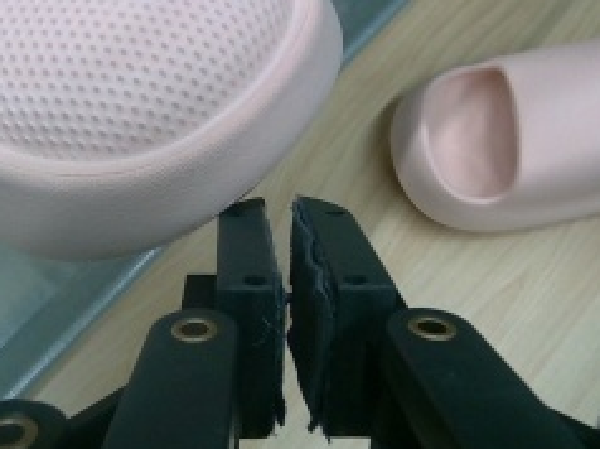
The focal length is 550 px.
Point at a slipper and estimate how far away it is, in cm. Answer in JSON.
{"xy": [550, 134], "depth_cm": 28.0}
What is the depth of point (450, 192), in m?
0.295
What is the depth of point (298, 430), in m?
0.292
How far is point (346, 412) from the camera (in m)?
0.089
